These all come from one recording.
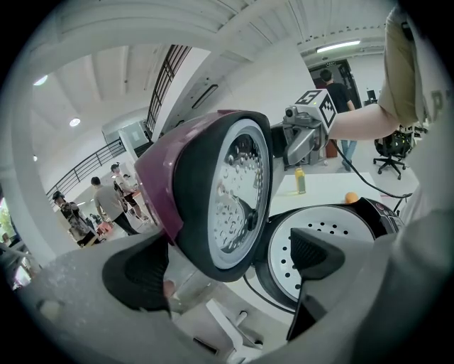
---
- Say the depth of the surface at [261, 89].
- The depth is 6.6 ft.
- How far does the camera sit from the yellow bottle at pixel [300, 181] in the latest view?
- 1.7 ft or so.
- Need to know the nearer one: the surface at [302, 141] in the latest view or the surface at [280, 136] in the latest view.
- It's the surface at [302, 141] in the latest view.
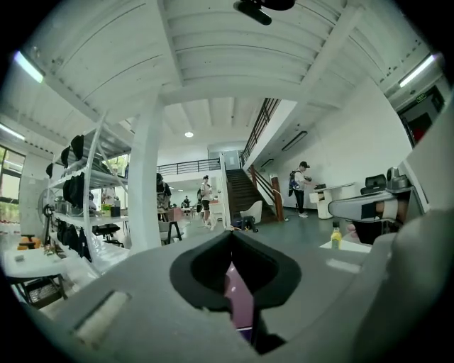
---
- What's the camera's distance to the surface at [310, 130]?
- It's about 8.4 ft away.
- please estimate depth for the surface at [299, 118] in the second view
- Looks like 7.3 ft.
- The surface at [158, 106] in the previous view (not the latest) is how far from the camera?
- It's roughly 9.8 ft from the lens.
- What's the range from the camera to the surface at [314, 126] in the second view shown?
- It's roughly 7.8 ft from the lens.
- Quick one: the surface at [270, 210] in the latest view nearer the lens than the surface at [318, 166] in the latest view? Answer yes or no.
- no
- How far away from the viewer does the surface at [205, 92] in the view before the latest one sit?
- 7.5 ft from the camera.
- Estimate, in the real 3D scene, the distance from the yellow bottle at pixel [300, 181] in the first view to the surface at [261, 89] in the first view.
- ~8.6 ft
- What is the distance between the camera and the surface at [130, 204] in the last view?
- Approximately 2.7 ft.
